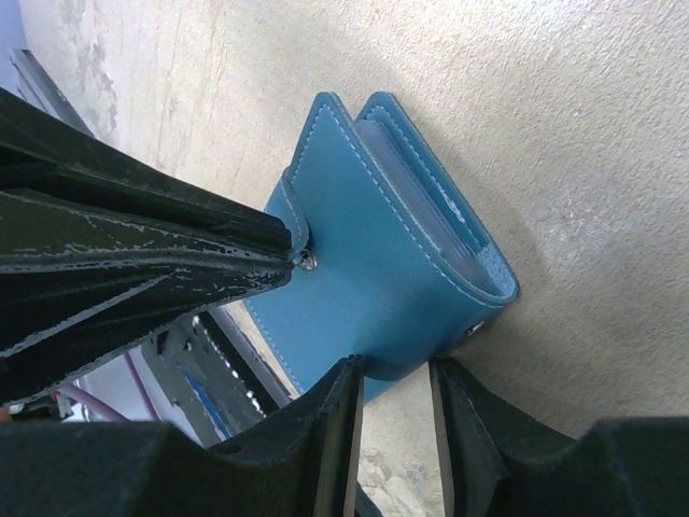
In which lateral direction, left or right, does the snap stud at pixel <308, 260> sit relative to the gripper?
Easy: left.

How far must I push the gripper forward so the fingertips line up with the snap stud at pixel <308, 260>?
Something like 3.1 cm.

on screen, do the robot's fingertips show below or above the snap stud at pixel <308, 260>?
In the picture, the robot's fingertips are below the snap stud at pixel <308, 260>.

